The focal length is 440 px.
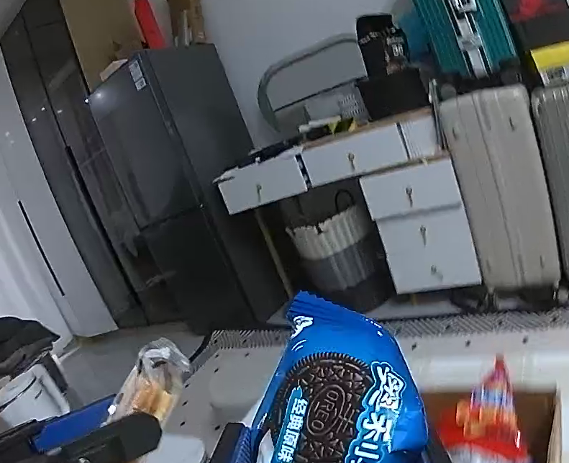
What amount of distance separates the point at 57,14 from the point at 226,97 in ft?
4.221

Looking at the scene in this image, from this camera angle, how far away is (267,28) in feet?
7.119

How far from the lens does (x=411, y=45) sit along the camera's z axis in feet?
5.005

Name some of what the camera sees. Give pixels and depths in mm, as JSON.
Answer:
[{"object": "Oreo packet", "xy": [342, 441], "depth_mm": 99}]

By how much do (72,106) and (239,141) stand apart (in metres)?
1.127

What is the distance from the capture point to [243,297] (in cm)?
215.1

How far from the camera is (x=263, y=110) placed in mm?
2271

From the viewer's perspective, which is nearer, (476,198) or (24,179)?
(476,198)

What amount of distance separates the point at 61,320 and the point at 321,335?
3777 mm

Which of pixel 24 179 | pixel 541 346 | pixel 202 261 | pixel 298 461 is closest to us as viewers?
pixel 298 461

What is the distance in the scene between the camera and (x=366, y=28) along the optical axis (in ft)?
4.993

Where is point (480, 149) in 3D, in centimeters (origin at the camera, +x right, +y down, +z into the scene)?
(68.0, -31.9, 145.4)

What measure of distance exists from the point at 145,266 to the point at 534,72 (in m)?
2.252

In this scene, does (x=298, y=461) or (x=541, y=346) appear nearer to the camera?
(x=298, y=461)

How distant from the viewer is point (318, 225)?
1.839 metres

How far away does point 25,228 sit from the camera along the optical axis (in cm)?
318.7

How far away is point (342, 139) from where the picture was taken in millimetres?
1647

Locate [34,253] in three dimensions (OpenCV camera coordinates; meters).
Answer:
(-2.044, 0.077, 3.212)
